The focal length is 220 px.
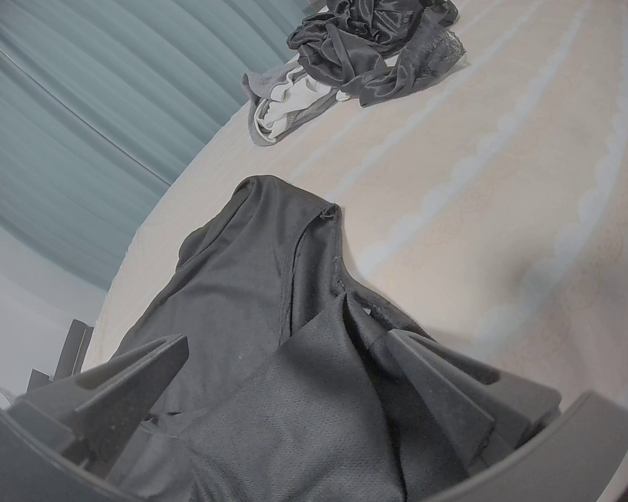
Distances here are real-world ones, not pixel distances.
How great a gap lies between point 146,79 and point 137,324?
1.511 m

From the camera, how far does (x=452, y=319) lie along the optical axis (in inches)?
3.89

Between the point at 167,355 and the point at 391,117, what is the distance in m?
0.255

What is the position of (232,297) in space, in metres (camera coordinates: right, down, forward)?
(-0.077, 0.046, 0.197)

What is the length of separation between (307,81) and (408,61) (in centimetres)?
15.3

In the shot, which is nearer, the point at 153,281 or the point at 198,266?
the point at 198,266

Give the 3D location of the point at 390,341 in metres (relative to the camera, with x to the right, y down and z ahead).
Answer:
(0.034, 0.039, 0.091)

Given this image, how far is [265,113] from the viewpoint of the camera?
321 millimetres

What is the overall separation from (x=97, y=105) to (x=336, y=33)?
1661 millimetres

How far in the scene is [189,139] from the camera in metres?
1.231

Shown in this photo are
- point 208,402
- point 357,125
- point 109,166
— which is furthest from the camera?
point 109,166

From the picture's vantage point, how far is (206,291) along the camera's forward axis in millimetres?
227

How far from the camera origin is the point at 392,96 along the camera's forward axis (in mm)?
202

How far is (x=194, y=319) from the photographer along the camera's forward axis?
0.218 m

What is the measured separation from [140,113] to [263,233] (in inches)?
61.99

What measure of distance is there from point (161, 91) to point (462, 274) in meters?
1.681

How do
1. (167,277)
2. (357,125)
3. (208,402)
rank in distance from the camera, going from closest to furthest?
1. (208,402)
2. (357,125)
3. (167,277)

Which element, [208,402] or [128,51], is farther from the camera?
[128,51]

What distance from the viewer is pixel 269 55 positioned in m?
1.085

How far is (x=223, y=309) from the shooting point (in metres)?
0.198

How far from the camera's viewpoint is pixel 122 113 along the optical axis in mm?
909

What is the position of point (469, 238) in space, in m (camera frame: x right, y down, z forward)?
(0.087, -0.005, 0.110)

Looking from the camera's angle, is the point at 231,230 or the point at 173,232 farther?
the point at 173,232
